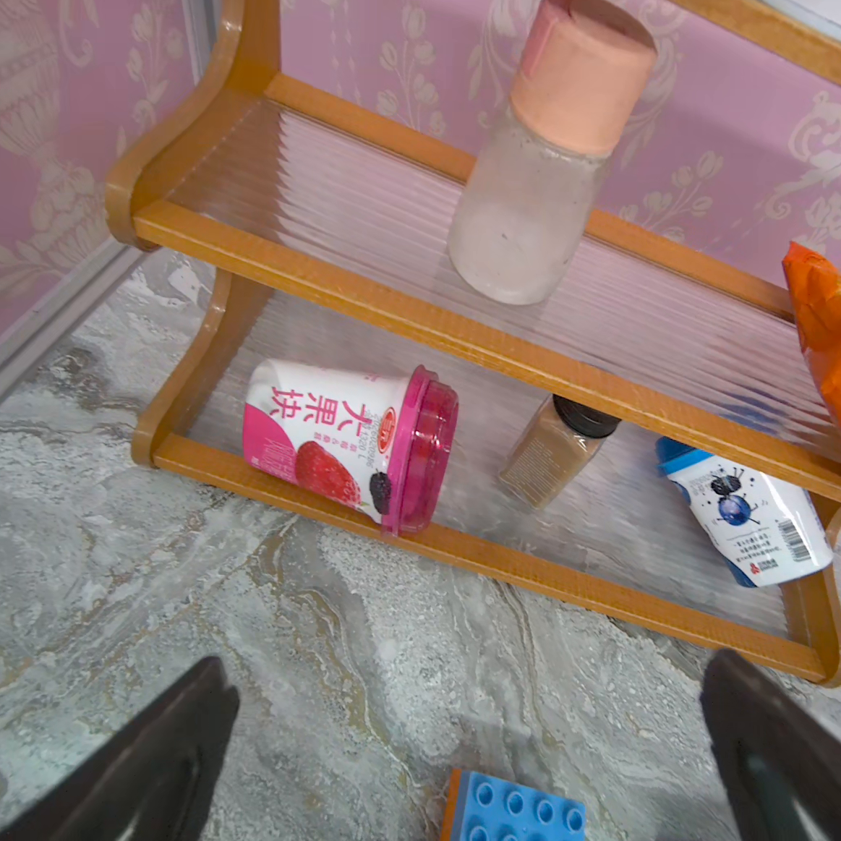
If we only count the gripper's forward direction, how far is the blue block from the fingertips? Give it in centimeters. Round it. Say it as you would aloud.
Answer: seven centimetres
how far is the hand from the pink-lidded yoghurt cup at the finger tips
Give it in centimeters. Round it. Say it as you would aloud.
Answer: eighteen centimetres
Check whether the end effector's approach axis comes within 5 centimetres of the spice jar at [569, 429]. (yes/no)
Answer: no
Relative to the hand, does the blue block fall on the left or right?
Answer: right
